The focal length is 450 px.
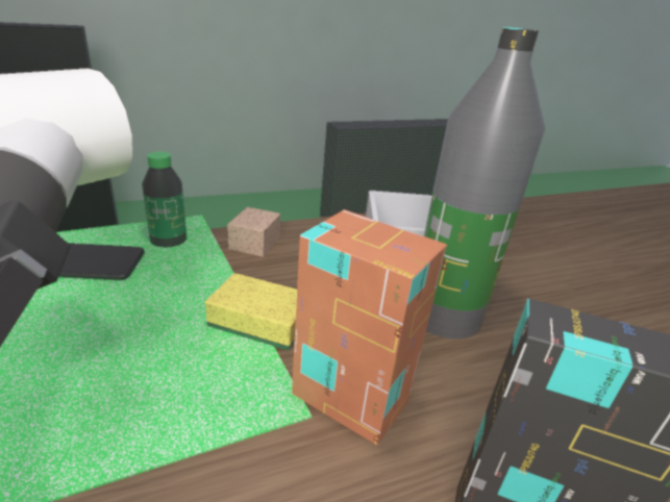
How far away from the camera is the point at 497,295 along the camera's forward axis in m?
0.60

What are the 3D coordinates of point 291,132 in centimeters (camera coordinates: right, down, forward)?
(-27.8, -74.4, 286.2)

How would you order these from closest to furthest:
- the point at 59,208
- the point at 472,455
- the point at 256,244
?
1. the point at 59,208
2. the point at 472,455
3. the point at 256,244

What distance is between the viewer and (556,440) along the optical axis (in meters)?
0.26

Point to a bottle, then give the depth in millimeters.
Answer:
(484, 183), 428 millimeters

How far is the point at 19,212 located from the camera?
0.22 m

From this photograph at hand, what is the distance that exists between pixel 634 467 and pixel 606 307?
40.9 centimetres

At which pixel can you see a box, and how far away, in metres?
(253, 231), 0.623 metres

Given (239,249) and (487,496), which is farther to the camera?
(239,249)

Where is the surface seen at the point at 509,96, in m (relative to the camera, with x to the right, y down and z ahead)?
(0.151, -0.134, 0.404)

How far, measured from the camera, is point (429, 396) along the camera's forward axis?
1.433ft

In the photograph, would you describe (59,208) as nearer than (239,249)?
Yes

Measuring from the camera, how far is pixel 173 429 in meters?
0.37

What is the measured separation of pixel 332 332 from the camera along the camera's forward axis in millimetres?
357

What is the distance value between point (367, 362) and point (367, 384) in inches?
0.86

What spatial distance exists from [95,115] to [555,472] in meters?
0.38

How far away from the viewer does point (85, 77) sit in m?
0.33

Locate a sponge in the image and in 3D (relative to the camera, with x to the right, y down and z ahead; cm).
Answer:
(254, 310), at (-8.4, 6.3, 46.9)

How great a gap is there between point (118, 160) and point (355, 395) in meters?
0.27

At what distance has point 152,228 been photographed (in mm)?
621
